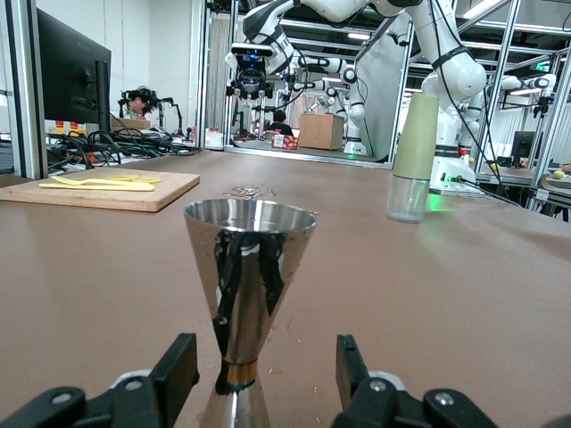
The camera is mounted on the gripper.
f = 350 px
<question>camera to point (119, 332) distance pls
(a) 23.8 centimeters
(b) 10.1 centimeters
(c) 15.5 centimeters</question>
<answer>a</answer>
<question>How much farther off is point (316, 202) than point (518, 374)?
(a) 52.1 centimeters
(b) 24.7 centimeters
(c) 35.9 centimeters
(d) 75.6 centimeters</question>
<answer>a</answer>
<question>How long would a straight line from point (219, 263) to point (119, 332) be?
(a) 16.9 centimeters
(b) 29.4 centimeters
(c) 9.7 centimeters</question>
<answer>a</answer>
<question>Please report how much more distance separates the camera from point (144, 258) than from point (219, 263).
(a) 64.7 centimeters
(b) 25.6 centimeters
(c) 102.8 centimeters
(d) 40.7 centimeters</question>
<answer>b</answer>
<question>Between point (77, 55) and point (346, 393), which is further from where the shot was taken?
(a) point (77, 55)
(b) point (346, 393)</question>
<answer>a</answer>
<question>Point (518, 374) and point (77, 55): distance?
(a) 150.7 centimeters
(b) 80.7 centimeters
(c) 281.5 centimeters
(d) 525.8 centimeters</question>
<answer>a</answer>
